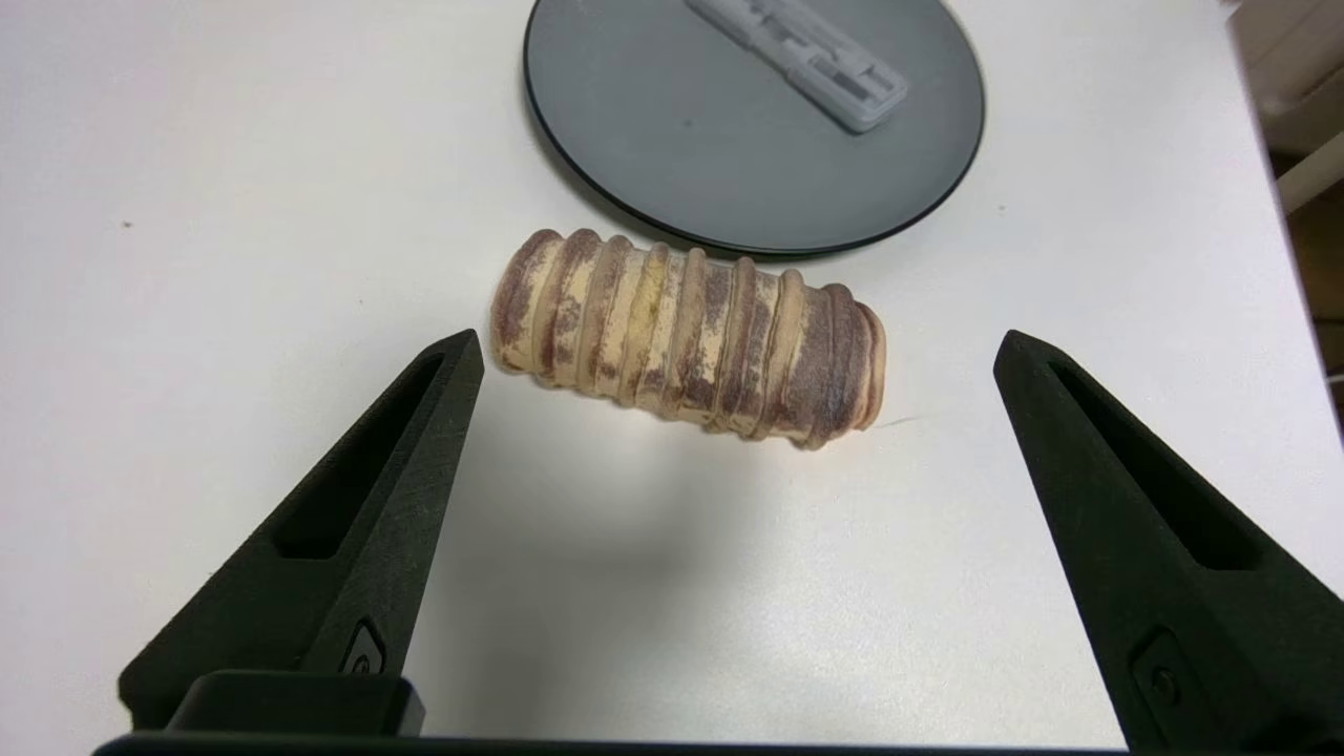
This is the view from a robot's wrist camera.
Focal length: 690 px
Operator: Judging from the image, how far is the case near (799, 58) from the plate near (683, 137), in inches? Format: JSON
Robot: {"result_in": 3}
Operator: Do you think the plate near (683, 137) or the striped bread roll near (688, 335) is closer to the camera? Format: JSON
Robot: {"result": "striped bread roll"}
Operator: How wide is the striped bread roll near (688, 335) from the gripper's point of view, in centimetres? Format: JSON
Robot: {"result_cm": 6}
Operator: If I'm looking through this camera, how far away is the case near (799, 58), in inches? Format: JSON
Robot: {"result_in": 13}
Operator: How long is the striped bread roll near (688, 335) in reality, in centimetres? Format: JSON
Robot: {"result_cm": 15}
